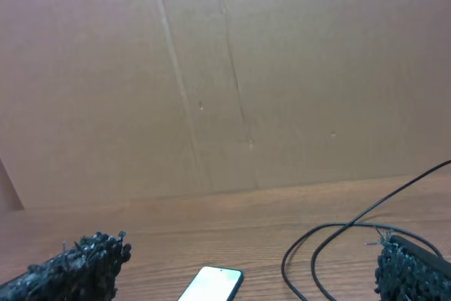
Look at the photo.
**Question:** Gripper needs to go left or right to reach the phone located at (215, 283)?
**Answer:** Hmm, left.

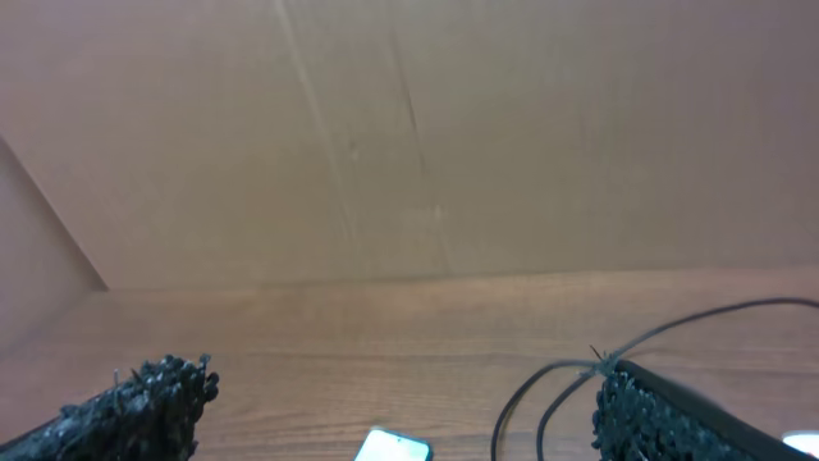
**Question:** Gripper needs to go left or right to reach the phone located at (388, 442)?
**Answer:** Hmm, left.

